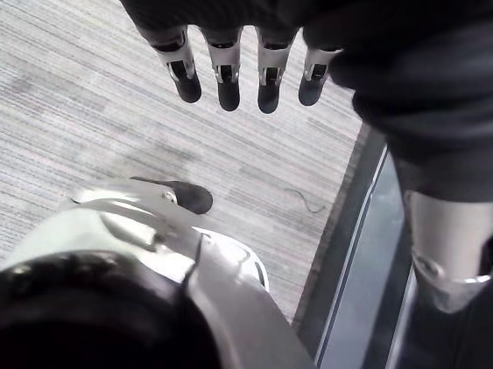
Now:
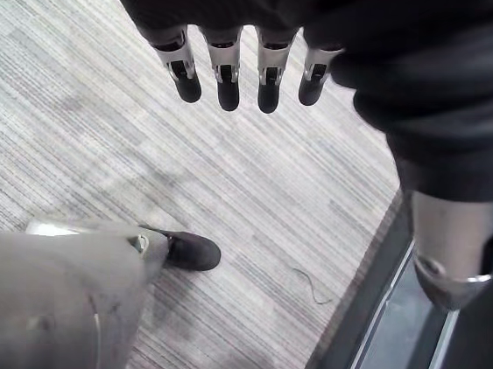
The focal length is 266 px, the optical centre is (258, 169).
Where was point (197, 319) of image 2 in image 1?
hidden
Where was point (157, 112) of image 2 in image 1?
[109, 71]
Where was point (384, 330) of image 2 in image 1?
[372, 218]
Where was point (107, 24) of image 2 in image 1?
out of view
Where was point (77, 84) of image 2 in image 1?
[18, 62]
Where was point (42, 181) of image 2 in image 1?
[24, 168]
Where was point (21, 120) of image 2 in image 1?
out of view
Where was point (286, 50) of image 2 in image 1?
on the gripper
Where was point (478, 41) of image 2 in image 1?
on the gripper
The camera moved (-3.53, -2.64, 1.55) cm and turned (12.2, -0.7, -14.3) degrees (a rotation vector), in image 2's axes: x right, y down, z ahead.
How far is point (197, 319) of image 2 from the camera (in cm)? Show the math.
Match in image 1: hidden, so can't triangulate
Depth ~ 51.0 cm
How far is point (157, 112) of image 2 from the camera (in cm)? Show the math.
Match in image 1: (109, 71)
Lens distortion: small
With the camera's turn undone = (109, 71) rotated by (-12.2, 0.7, 14.3) degrees = (143, 101)
Disparity in x = 143 - 157 = -14 px
Pixels from centre = 143 - 258 = -115 px
Depth = (focal length * move right - pixels from centre * move ahead) / disparity = (266 * (-3.53) - (-115) * 1.55) / (-14) = (-938.98 - (-178.25)) / (-14) = -760.73 / (-14) = 54.3 cm
